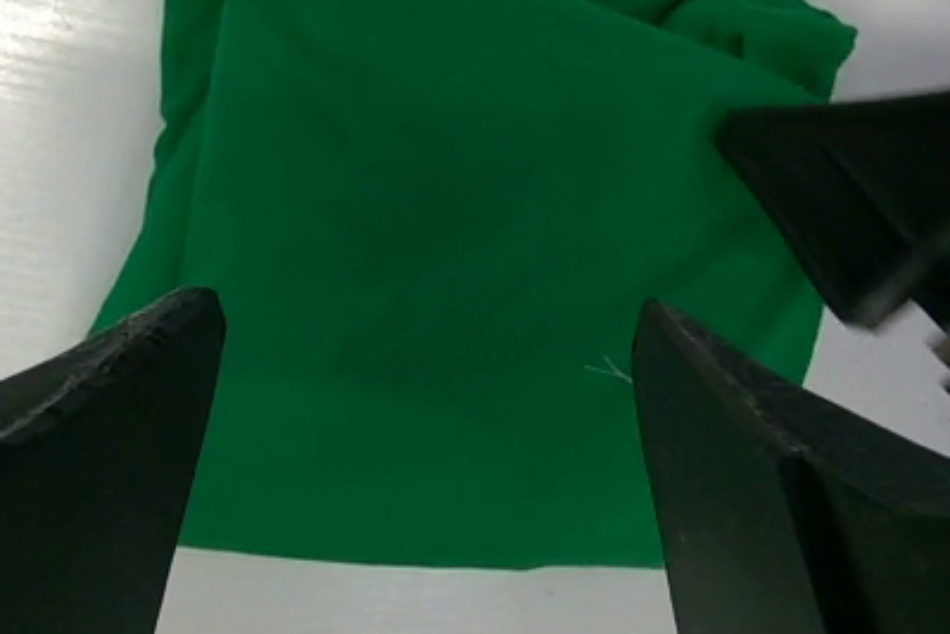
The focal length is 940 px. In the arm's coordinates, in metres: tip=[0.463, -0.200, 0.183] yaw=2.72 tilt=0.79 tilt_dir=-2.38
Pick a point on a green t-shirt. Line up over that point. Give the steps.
Green t-shirt: pixel (438, 165)
Going straight down, the gripper lands at: (283, 199)
Offset right in the image ~ 0.045 m
Offset up in the image ~ 0.009 m
Image right, in the arm's axes = (cos(yaw), sin(yaw)) = (cos(2.72), sin(2.72)) = (-0.912, 0.409)
Image up, in the arm's axes = (-sin(yaw), cos(yaw)) = (-0.409, -0.912)
Move = offset right * image right + offset up * image up = 0.045 * (-0.912, 0.409) + 0.009 * (-0.409, -0.912) = (-0.045, 0.010) m
Goal = tip + move = (0.463, -0.200) + (-0.045, 0.010) = (0.418, -0.190) m
Distance to move = sqrt((-0.045)**2 + 0.010**2) = 0.046 m
Lined up to begin with (within 0.02 m)? 0.046 >= 0.02, so no
